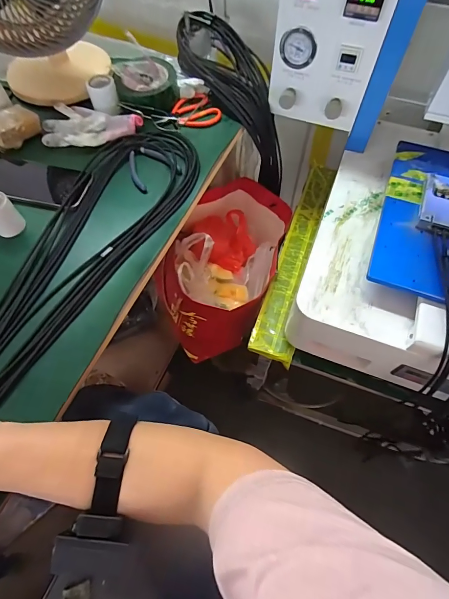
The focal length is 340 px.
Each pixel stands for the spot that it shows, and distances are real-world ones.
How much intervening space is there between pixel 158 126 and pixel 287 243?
1.083 feet

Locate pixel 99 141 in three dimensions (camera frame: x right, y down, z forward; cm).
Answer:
(-20.7, -26.0, 56.1)

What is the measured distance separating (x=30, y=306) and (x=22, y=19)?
442 millimetres

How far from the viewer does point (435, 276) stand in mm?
458

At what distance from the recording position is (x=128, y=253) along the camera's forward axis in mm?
471

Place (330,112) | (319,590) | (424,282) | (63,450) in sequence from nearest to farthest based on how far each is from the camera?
(319,590), (63,450), (424,282), (330,112)

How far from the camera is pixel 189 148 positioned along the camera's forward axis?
1.784ft

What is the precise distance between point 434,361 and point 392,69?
43.8 cm

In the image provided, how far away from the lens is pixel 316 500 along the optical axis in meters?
0.22

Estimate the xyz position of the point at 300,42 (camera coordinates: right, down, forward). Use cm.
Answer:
(11.8, -40.0, 53.1)

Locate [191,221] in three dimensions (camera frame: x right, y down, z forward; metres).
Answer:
(-0.072, -0.173, 0.756)

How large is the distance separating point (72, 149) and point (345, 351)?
1.915 feet

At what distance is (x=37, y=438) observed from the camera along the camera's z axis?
0.29 m

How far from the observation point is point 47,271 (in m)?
0.46

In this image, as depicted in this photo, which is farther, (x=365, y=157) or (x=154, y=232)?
(x=365, y=157)

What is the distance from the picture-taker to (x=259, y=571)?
20.2cm

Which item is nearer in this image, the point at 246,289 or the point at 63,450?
the point at 63,450

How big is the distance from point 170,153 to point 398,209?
1.187 ft

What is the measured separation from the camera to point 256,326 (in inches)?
24.66

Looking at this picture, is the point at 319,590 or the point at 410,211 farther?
the point at 410,211

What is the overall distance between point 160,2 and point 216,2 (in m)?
0.14

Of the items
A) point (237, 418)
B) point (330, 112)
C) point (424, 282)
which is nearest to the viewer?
point (424, 282)

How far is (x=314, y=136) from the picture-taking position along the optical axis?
901mm
